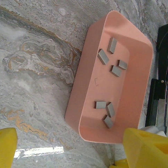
**Does the direction the gripper faces take it within 0.0096 m of the pink tray at (83, 87)? True or false?**
False

**tool tip to the black stapler at (163, 52), distance please
Report lengths in m. Reply in plain English.**
0.347 m.

**Please tell me the depth of the pink tray at (83, 87) as seen from the camera. Report lengths in m. Reply in plain English.**
About 0.178 m from the camera.

**At what distance from the camera does the staples at (103, 56) appear? Report lengths in m. Reply in plain English.**
Approximately 0.230 m.

**Where does the staples at (103, 56) sit, left or right, with respect to the gripper? Reply in plain English.**
It's right for the staples at (103, 56).

**Left/right offset of the salmon tray at (76, 87) with respect to the end effector? Report lengths in m. Reply in plain English.**
Looks like 0.010 m to the right.

